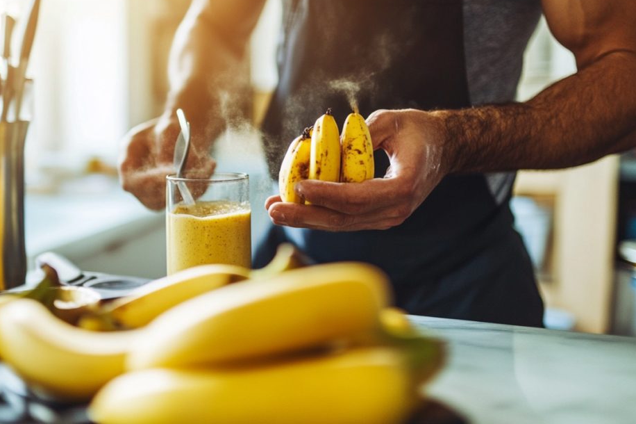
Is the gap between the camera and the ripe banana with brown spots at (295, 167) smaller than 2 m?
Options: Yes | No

Yes

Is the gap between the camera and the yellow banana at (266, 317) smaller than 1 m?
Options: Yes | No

Yes

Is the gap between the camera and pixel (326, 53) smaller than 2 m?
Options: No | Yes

Yes

